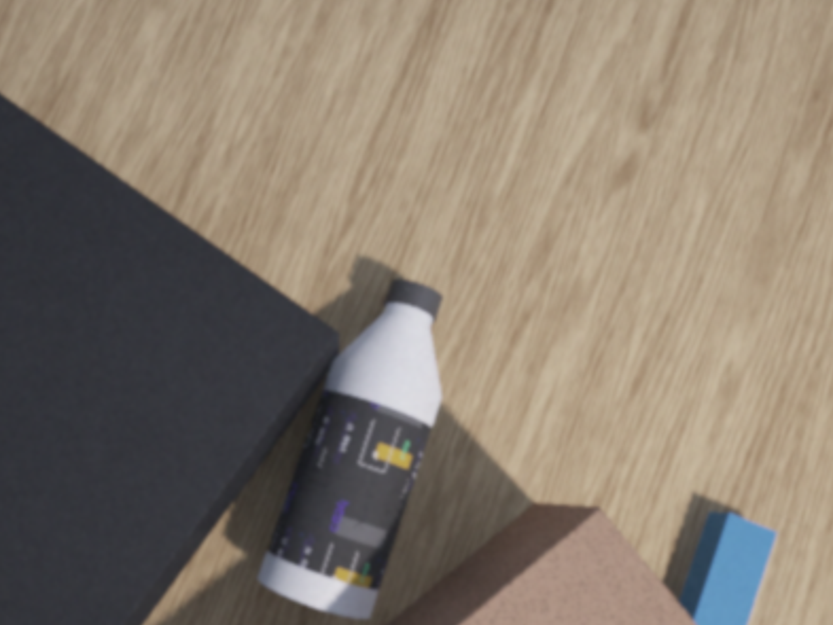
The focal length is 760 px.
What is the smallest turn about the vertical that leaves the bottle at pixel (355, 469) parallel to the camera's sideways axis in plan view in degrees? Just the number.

72

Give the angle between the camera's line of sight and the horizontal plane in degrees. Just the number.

75

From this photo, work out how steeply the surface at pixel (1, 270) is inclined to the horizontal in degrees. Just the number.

0

